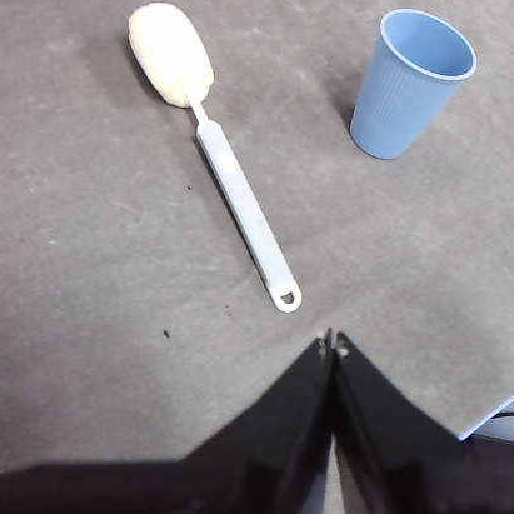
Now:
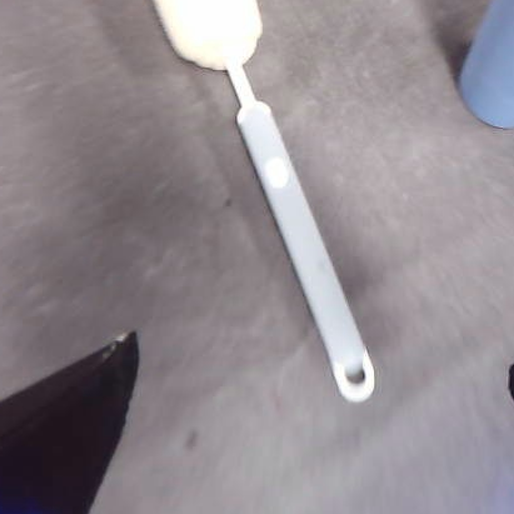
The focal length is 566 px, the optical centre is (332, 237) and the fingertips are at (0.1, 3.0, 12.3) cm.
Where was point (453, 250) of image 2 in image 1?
[352, 228]
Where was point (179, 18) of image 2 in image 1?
[156, 65]
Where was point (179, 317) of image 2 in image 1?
[154, 255]
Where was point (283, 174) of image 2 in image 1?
[231, 165]
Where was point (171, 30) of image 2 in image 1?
[150, 72]
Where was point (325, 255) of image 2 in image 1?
[263, 217]
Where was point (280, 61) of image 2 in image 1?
[225, 106]
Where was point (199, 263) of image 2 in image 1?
[168, 222]
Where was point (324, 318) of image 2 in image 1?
[262, 259]
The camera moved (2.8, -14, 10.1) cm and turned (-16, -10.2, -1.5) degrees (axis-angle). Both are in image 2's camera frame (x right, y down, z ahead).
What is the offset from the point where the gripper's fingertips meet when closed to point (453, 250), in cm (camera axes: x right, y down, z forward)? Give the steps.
Same point in image 1: (352, 228)
Lens distortion: small
With the camera's turn undone = (352, 228) rotated by (16, 10.2, 1.5) degrees = (461, 64)
Parallax in y = 64 − 250 = -186 px
Pixels from centre = 64 − 237 = -173 px
Depth = (focal length × move down − pixels from centre × move ahead) ÷ parallax = (566 × (-14) − (-173) × 10.1) ÷ (-186) = (-7924 − (-1747.3)) ÷ (-186) = -6176.7 ÷ (-186) = 33.2 cm
Right of the camera = (x − centre x) × depth ÷ focal length = (453 − 332) × 33.2 ÷ 566 = 7.1 cm
Down from the camera = (y − centre y) × depth ÷ focal length = (250 − 237) × 33.2 ÷ 566 = 0.8 cm
Offset = (right, down, depth) − fingertips = (7.1, 0.8, 33.2) − (0.1, 3.0, 12.3) = (7.0, -2.2, 20.9) cm
Would closing now pinch that exact spot? no
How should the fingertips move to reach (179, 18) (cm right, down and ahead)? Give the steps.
Same point in image 1: (156, 65)
Lens distortion: small
With the camera's turn undone = (156, 65) rotated by (16, 10.2, 1.5) degrees = (253, -122)
Parallax in y = -122 − 18 = -140 px
Pixels from centre = -122 − 237 = -359 px
Depth = (focal length × move down − pixels from centre × move ahead) ÷ parallax = (566 × (-14) − (-359) × 10.1) ÷ (-140) = (-7924 − (-3625.9)) ÷ (-140) = -4298.1 ÷ (-140) = 30.7 cm
Right of the camera = (x − centre x) × depth ÷ focal length = (179 − 332) × 30.7 ÷ 566 = -8.3 cm
Down from the camera = (y − centre y) × depth ÷ focal length = (18 − 237) × 30.7 ÷ 566 = -11.9 cm
Offset = (right, down, depth) − fingertips = (-8.3, -11.9, 30.7) − (0.1, 3.0, 12.3) = (-8.4, -14.9, 18.4) cm
Would closing now pinch that exact spot? no
